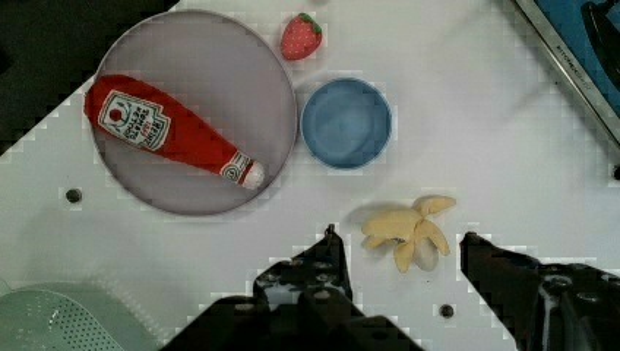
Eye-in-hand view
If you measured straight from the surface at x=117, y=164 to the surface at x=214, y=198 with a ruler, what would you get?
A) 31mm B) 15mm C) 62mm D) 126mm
D

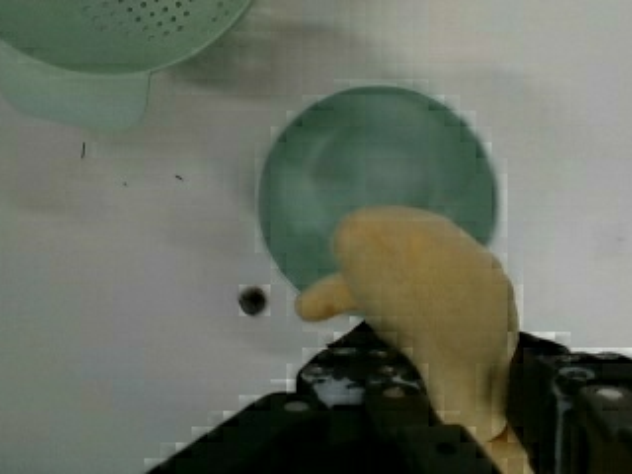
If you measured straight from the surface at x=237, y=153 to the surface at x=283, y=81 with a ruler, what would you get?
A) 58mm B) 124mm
A

